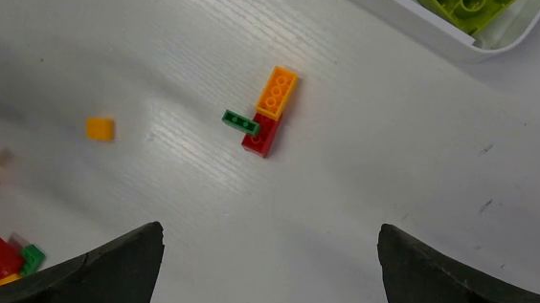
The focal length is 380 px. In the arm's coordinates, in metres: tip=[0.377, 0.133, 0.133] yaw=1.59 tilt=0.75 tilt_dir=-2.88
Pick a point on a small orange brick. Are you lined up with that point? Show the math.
Small orange brick: at (99, 127)
Spot straight below the gripper: (313, 185)
Offset right in the image: about -0.162 m
Offset up in the image: about 0.041 m
Image right, in the arm's axes = (cos(yaw), sin(yaw)) = (cos(1.59), sin(1.59)) = (-0.019, 1.000)
Image up, in the arm's axes = (-sin(yaw), cos(yaw)) = (-1.000, -0.019)
Move = offset right * image right + offset up * image up = -0.162 * (-0.019, 1.000) + 0.041 * (-1.000, -0.019) = (-0.038, -0.163) m
New position = tip + move = (0.377, 0.133) + (-0.038, -0.163) = (0.339, -0.030) m
Length of the move = sqrt((-0.038)^2 + (-0.163)^2) = 0.167 m
Lined up (within 0.02 m)? 0.167 >= 0.02, so no
